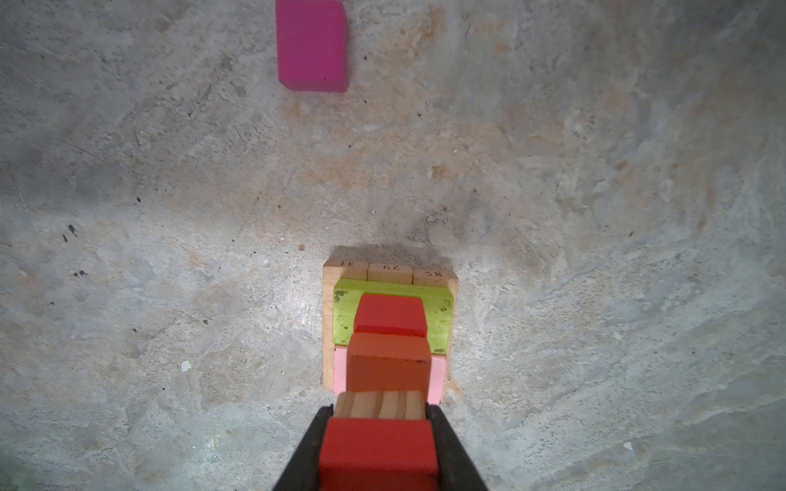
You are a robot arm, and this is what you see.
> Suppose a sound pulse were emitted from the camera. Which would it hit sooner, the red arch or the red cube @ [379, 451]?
the red cube
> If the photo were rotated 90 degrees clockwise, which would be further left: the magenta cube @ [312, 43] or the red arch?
the red arch
